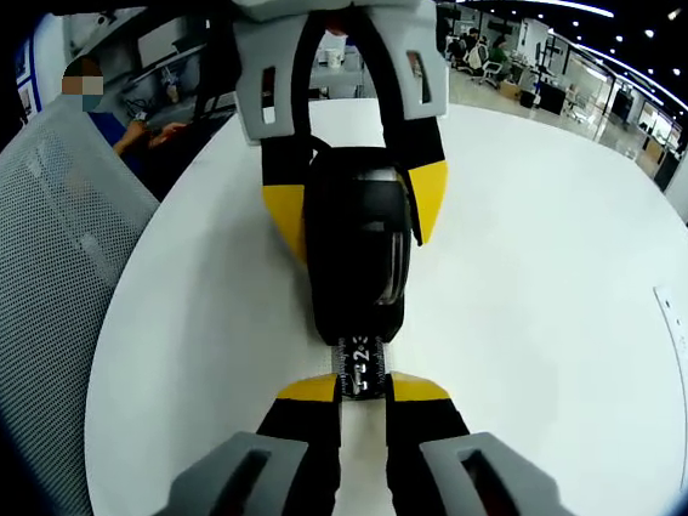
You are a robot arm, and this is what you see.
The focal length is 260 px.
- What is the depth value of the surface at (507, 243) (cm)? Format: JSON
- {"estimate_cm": 18}
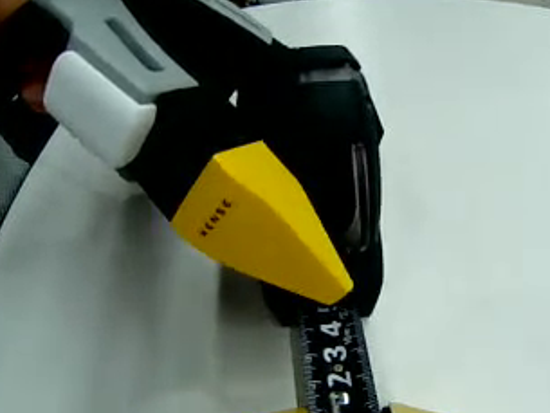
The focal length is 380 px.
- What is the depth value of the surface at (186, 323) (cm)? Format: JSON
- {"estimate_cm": 15}
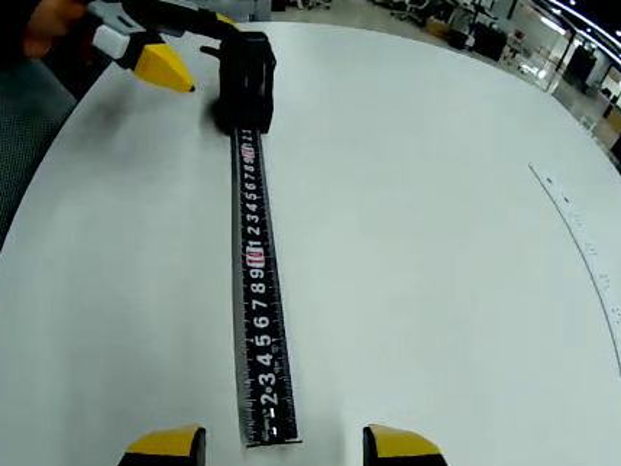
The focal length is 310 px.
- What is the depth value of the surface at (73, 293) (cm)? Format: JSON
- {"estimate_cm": 15}
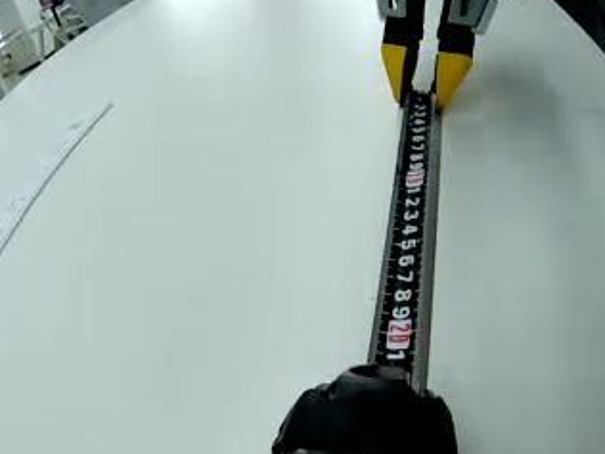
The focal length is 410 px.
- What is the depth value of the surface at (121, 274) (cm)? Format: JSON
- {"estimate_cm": 24}
